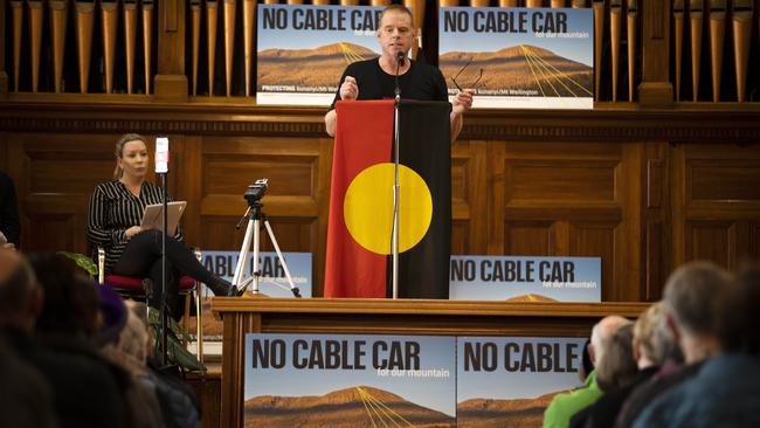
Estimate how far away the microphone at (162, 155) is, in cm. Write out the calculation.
Edges: (161, 137), (161, 174)
Actual size across the view ≈ 17.5 cm
Size in the image = 174 − 137 = 37 px
Focal length ≈ 2550 px
Distance = focal length × actual size / size in the image = 2550 × 17.5 / 37 = 1206.1 cm
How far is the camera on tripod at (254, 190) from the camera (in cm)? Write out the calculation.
Edges: (266, 178), (247, 204)
Actual size across the view ≈ 16.8 cm
Size in the image = √((266 − 247)² + (204 − 178)²) = 32 px
Distance = focal length × actual size / size in the image = 2550 × 16.8 / 32 = 1338.8 cm
